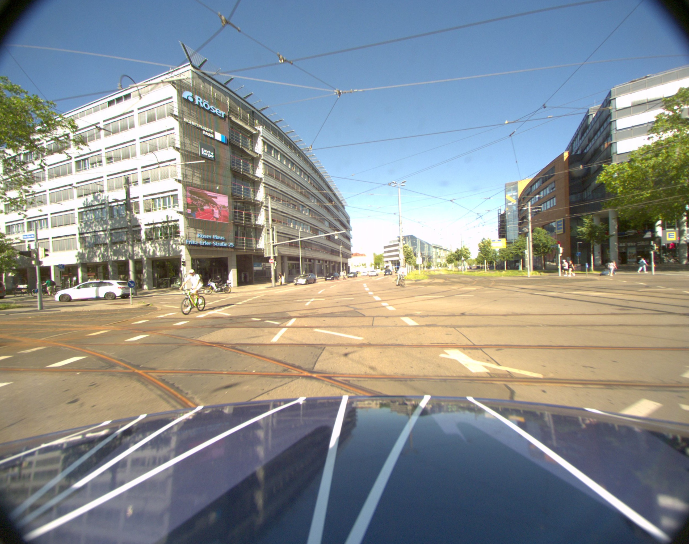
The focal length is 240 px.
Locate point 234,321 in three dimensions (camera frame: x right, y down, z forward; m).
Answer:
(-4.00, 1.68, 8.70)

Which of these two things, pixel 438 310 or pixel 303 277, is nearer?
pixel 438 310

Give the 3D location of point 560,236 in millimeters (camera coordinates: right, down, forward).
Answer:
(44679, -8035, 50447)

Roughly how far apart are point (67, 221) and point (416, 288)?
4544 cm

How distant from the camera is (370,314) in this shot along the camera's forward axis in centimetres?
887

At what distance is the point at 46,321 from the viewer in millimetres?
9870

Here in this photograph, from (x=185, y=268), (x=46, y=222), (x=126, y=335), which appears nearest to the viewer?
(x=126, y=335)

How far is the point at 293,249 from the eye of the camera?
3957cm

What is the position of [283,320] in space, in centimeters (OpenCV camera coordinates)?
(-221, 162, 852)

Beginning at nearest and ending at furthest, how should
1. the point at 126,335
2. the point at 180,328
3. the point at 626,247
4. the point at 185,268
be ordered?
the point at 126,335
the point at 180,328
the point at 185,268
the point at 626,247

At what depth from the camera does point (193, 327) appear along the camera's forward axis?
7.83 metres

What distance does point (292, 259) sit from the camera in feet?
137

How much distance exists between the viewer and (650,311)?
777 cm

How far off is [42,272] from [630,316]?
66.5 meters

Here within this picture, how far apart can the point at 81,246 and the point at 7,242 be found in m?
9.95

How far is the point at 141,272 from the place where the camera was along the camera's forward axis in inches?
1245

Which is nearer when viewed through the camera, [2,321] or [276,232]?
[2,321]

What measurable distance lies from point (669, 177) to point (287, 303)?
1527 inches

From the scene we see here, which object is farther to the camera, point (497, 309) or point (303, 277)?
point (303, 277)

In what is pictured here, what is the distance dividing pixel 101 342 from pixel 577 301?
16534mm

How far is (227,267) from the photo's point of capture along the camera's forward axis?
35.5m

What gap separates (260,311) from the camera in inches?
418

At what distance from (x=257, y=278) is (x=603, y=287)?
34771 millimetres
